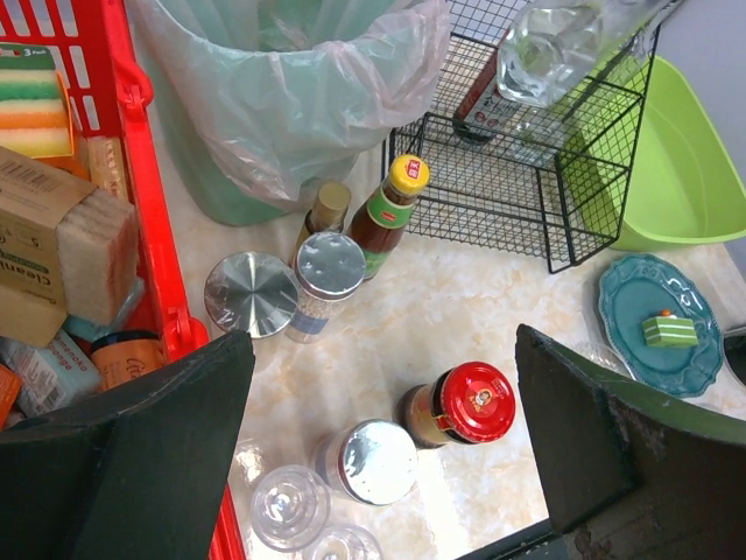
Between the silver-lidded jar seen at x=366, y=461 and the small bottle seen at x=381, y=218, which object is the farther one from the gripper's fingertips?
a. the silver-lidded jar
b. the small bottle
b.

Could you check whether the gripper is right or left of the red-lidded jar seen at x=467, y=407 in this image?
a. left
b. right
a.

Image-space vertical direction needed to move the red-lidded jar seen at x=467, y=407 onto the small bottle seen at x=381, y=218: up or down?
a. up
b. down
a.

